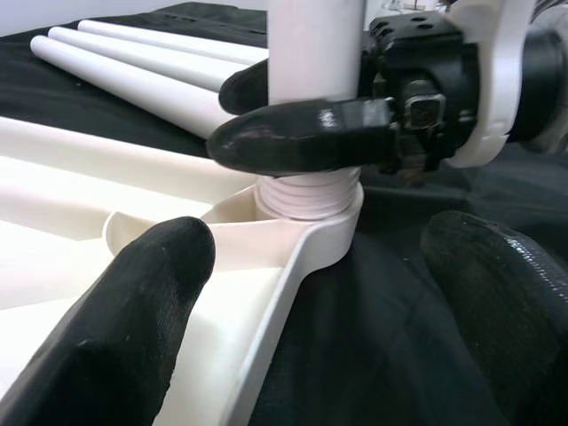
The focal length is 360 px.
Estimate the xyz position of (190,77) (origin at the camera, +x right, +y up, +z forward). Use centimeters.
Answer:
(-7.9, 10.7, 29.0)

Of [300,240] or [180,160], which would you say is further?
[180,160]

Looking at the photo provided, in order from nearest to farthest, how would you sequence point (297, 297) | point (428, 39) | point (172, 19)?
point (428, 39) < point (297, 297) < point (172, 19)

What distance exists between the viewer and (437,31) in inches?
4.98

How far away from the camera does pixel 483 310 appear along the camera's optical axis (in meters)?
0.073

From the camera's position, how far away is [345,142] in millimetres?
122

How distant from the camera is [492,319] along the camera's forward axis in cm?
7.0

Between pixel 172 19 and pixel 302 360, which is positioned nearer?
pixel 302 360

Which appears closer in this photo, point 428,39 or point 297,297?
point 428,39

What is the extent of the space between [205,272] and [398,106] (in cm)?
8.5

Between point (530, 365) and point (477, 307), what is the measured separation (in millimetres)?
15

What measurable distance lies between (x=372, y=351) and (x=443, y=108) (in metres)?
0.098

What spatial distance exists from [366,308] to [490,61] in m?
0.109

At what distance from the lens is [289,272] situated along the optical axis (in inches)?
5.65

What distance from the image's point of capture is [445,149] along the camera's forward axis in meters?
0.134

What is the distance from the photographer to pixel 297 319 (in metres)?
0.159

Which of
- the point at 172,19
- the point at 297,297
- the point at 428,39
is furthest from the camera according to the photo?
the point at 172,19

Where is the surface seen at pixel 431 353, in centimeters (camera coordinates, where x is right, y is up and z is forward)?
(5.9, -5.9, 14.7)

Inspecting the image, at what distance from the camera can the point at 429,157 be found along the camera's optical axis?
136 mm

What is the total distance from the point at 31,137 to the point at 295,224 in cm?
18.9

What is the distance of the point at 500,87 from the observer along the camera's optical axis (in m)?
0.118

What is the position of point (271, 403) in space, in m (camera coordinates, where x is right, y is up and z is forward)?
(-0.006, -0.071, 0.132)

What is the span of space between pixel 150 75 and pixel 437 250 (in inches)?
10.29
